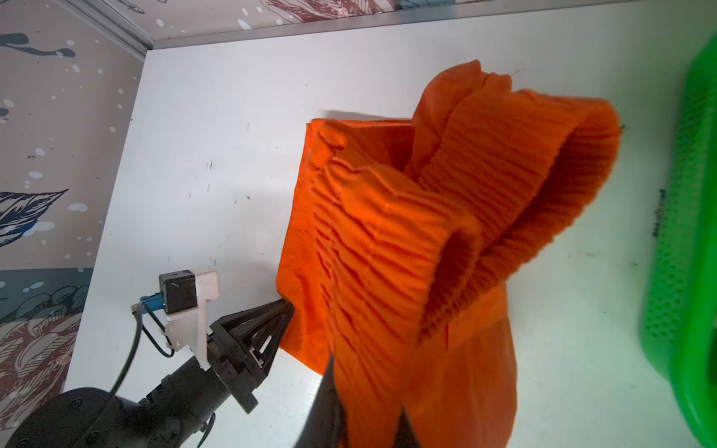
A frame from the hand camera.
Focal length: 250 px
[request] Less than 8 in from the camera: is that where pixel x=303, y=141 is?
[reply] no
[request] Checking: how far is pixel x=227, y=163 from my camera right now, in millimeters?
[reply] 415 mm
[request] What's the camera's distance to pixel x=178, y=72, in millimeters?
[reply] 481 mm
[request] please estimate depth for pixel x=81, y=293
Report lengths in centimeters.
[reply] 51.6 cm
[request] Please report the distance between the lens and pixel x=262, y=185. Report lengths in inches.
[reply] 15.3 in
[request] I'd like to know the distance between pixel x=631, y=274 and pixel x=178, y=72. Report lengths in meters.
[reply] 0.728 m
